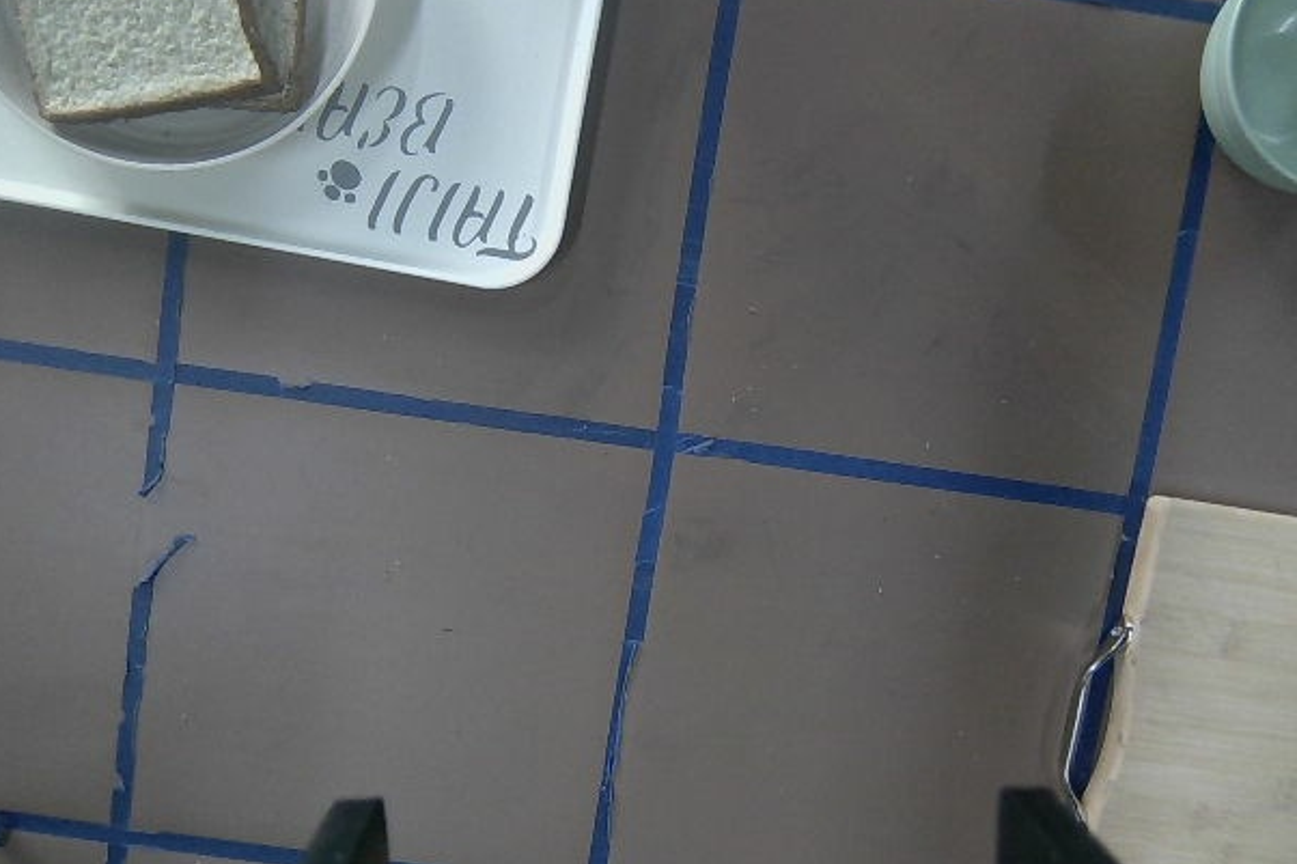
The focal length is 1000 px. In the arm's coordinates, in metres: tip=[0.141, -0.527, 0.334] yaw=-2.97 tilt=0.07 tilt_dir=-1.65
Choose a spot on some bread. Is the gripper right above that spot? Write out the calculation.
Bread: at (136, 24)
Going straight down, the gripper lands at: (627, 543)
Gap right in the picture ≈ -0.212 m
Gap up in the picture ≈ 0.242 m
Picture right, in the arm's axes = (cos(yaw), sin(yaw)) = (cos(-2.97), sin(-2.97)) = (-0.985, -0.171)
Picture up, in the arm's axes = (-sin(yaw), cos(yaw)) = (0.171, -0.985)
Move = gap right × picture right + gap up × picture up = -0.212 × (-0.985, -0.171) + 0.242 × (0.171, -0.985) = (0.250, -0.202) m
Target = tip + move = (0.141, -0.527) + (0.250, -0.202) = (0.391, -0.729) m
Distance to move = √(0.250² + (-0.202)²) = 0.321 m
Lined up (within 0.02 m)? 0.321 ≥ 0.02, so no
